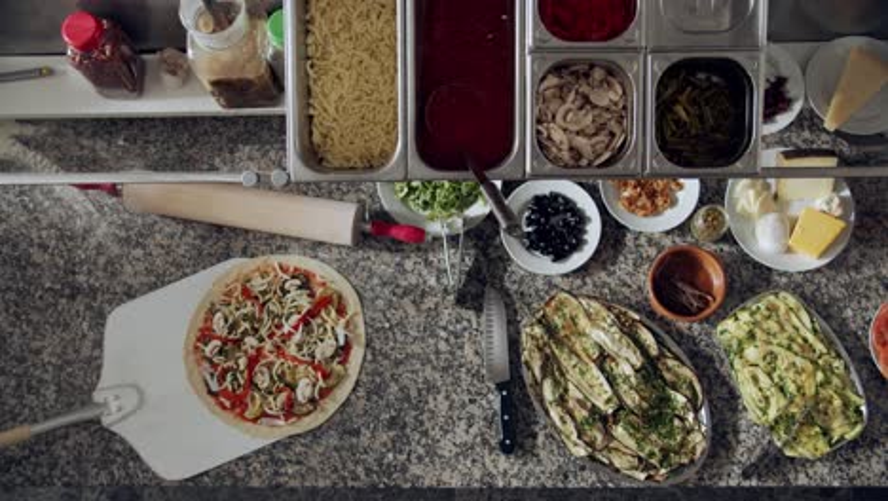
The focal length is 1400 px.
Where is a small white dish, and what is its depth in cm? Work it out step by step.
Location: (794, 213)
Edges: (731, 230), (852, 230)
Apparent size = 852 − 731 = 121 px
True size ≈ 20.4 cm
Distance from the camera = focal length × true size ÷ apparent size = 1400 × 20.4 ÷ 121 = 236.0 cm
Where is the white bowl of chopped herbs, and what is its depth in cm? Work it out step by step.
Location: (435, 204)
Edges: (380, 198), (488, 209)
Apparent size = √((488 − 380)² + (209 − 198)²) = 109 px
True size ≈ 18.2 cm
Distance from the camera = focal length × true size ÷ apparent size = 1400 × 18.2 ÷ 109 = 233.8 cm
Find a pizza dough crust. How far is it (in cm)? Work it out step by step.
Location: (325, 403)
Edges: (203, 403), (357, 295)
Apparent size = √((357 − 203)² + (403 − 295)²) = 188 px
True size ≈ 31.8 cm
Distance from the camera = focal length × true size ÷ apparent size = 1400 × 31.8 ÷ 188 = 236.8 cm
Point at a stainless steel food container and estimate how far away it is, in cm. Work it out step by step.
Location: (634, 112)
Edges: (573, 177), (606, 54)
Apparent size = √((606 − 573)² + (177 − 54)²) = 127 px
True size ≈ 18.2 cm
Distance from the camera = focal length × true size ÷ apparent size = 1400 × 18.2 ÷ 127 = 200.6 cm
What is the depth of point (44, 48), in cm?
230.1
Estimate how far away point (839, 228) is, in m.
2.302
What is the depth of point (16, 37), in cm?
228.2
